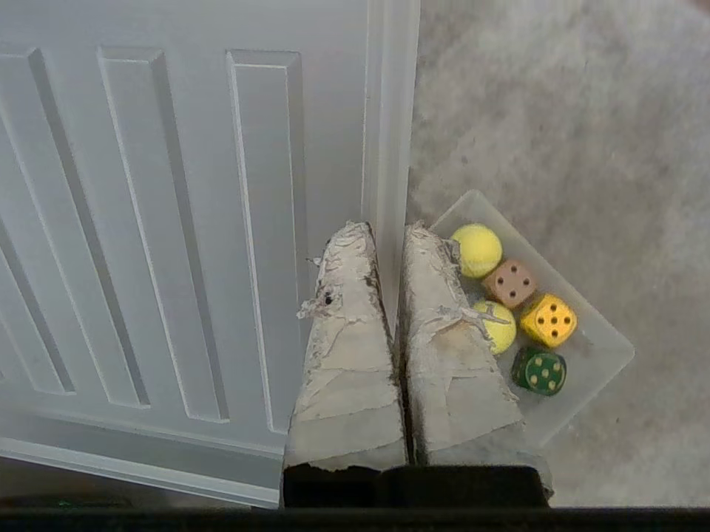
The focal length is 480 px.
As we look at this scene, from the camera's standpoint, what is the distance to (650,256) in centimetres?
62.5

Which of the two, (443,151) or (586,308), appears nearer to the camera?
(586,308)

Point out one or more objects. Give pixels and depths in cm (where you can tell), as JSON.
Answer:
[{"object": "ribbed whitish lid", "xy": [92, 222]}, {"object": "dark green die", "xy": [539, 370], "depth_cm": 56.5}, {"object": "yellow die", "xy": [549, 320], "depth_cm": 57.0}, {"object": "tan die", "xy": [509, 284], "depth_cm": 57.7}, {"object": "clear box", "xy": [599, 354]}]

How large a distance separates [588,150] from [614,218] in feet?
0.319

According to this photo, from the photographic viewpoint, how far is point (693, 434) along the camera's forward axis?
0.607m

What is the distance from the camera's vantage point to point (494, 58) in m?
0.663

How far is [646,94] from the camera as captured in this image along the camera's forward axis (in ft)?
2.124

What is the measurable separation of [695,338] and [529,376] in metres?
0.241

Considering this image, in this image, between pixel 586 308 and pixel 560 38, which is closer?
pixel 586 308

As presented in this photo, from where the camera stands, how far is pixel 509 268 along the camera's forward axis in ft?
1.899

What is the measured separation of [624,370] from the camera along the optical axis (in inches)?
24.30

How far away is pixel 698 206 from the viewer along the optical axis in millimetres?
630

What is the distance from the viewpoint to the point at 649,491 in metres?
0.602

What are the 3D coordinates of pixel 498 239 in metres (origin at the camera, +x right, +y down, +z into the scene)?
(0.174, -0.033, 0.584)

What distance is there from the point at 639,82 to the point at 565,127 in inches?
4.65

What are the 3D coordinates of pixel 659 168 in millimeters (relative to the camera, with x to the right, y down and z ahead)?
(404, -129, 636)

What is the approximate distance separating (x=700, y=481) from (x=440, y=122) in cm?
56.8
